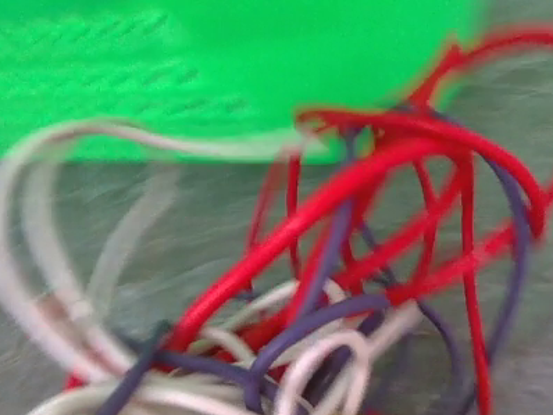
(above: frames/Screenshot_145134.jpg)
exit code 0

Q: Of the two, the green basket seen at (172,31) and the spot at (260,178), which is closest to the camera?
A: the green basket seen at (172,31)
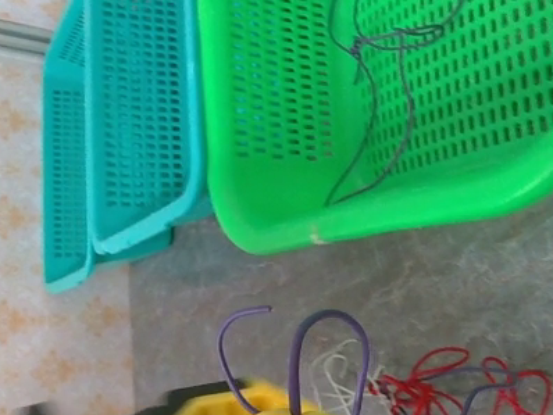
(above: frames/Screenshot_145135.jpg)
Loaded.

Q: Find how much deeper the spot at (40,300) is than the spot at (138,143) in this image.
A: 6.8 in
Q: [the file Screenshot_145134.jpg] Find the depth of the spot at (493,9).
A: 5.7 in
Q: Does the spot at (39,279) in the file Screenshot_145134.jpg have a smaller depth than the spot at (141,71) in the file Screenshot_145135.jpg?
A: yes
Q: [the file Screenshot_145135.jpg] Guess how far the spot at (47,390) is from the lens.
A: 29.0 in
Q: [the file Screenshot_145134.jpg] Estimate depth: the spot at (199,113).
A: 4.2 in
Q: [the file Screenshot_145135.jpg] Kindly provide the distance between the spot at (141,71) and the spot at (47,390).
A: 17.7 in
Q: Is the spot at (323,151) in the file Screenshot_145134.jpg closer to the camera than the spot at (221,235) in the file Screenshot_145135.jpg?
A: yes
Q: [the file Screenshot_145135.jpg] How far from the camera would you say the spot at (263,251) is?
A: 11.6 in
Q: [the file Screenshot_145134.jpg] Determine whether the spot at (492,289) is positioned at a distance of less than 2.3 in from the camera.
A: no
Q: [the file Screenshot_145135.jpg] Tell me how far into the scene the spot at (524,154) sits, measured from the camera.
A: 6.6 in
